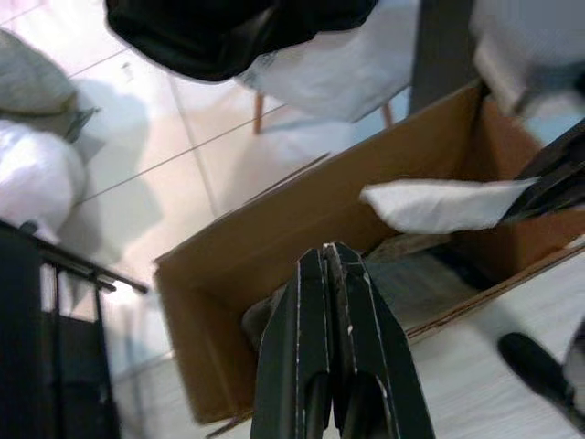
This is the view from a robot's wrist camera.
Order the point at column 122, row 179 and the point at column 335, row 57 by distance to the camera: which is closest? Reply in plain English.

the point at column 335, row 57

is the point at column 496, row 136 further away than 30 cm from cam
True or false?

true

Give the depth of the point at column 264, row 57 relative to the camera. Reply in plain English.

Somewhere near 59.8 cm.

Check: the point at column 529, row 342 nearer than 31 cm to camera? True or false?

false

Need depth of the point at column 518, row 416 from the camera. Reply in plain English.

It's 60.3 cm away.

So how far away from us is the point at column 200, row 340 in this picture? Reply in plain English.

I'd say 41.5 cm.

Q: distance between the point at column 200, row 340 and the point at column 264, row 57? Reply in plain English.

Close to 43.5 cm.

